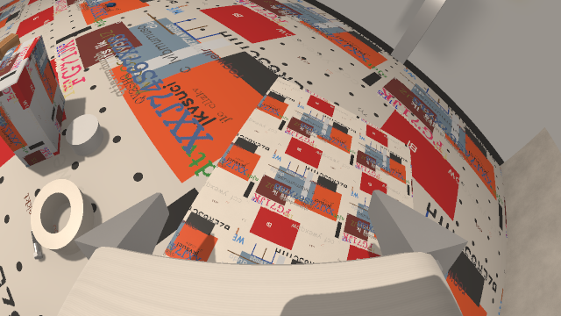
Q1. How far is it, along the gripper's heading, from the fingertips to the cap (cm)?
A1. About 4.8 centimeters.

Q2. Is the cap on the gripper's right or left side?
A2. Left.

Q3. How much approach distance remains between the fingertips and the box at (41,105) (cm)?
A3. About 3.1 centimeters.

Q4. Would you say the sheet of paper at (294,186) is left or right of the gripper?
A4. Right.

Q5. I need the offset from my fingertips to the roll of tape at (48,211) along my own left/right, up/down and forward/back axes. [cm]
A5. 17.2 centimeters to the left; 1.3 centimeters down; 1.3 centimeters back.

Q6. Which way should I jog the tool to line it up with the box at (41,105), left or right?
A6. Left.

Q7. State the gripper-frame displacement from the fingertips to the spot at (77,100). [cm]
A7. 21.9 centimeters to the left; 4.8 centimeters up; 9.7 centimeters forward.

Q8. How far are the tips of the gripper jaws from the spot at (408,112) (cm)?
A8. About 34.8 centimeters.

